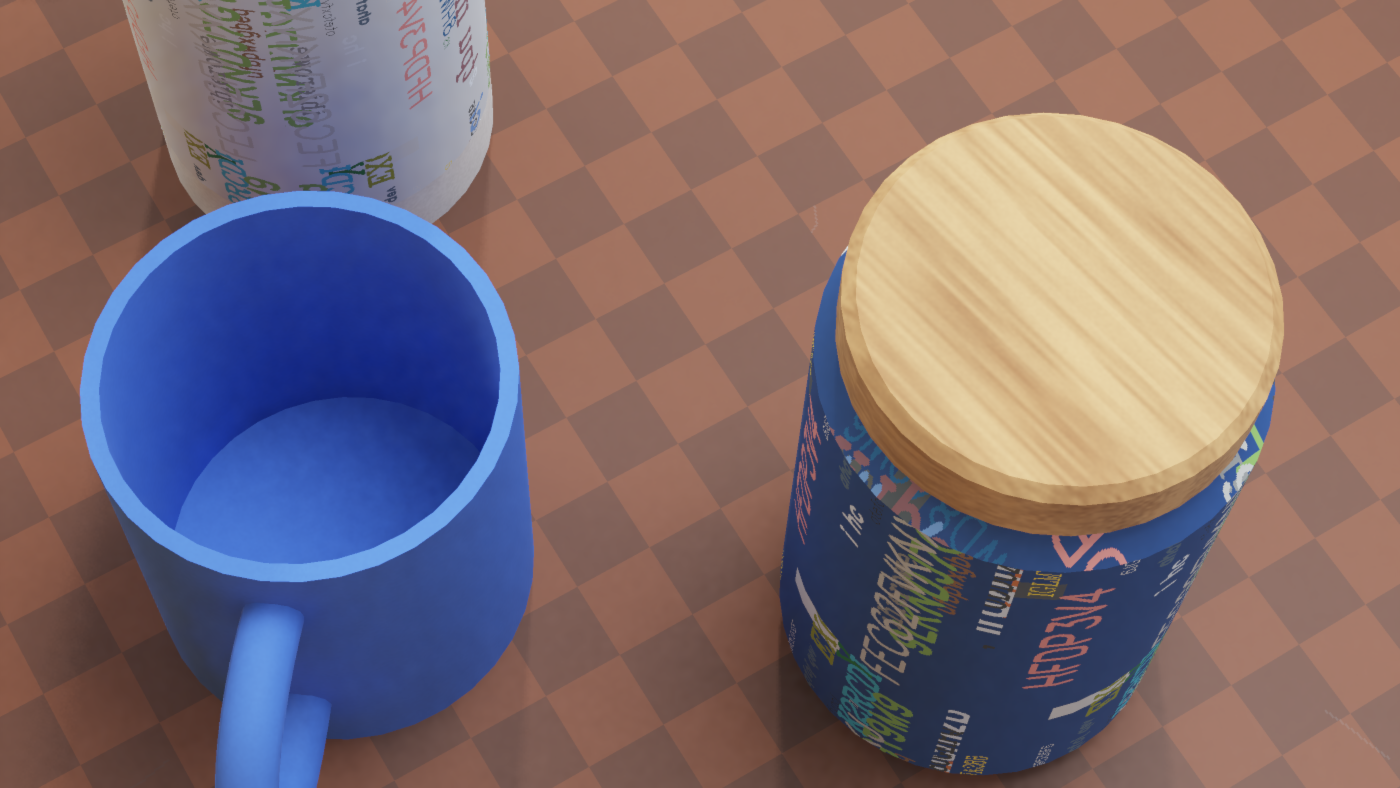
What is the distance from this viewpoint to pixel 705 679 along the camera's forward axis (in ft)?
1.558

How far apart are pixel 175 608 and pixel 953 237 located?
14.9cm

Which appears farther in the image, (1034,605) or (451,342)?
(451,342)

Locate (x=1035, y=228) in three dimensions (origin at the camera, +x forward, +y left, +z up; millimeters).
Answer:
(378, -49, 24)

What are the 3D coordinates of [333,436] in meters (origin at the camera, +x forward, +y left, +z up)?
(0.490, 0.069, -0.008)

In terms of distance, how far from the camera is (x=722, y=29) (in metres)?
0.538

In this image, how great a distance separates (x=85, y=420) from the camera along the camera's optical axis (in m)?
0.411

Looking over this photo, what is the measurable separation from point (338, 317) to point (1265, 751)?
186 mm

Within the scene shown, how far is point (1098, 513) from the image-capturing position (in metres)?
0.364

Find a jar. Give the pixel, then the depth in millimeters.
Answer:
(1021, 436), 363 millimeters

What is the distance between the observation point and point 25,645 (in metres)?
0.474

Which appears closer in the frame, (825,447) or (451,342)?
(825,447)

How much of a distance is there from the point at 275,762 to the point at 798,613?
100mm

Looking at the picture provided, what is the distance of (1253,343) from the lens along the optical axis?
0.370 meters

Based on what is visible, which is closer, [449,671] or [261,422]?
[449,671]

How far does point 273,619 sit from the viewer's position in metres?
0.406

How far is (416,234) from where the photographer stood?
42.7 centimetres

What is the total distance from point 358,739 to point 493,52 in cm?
14.9
